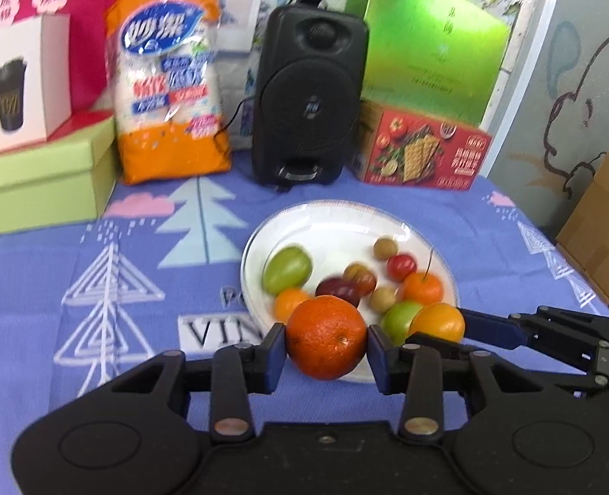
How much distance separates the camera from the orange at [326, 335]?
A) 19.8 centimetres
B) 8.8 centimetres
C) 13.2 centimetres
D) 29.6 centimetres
C)
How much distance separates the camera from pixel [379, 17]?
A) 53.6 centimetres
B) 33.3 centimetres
B)
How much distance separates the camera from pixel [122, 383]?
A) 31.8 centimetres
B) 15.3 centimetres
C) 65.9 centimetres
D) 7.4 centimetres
D)
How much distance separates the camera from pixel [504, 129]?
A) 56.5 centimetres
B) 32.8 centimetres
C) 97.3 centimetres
A)
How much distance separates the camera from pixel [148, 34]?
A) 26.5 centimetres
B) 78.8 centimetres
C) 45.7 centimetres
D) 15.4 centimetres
A)
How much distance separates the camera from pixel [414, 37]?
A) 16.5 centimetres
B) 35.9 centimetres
B)
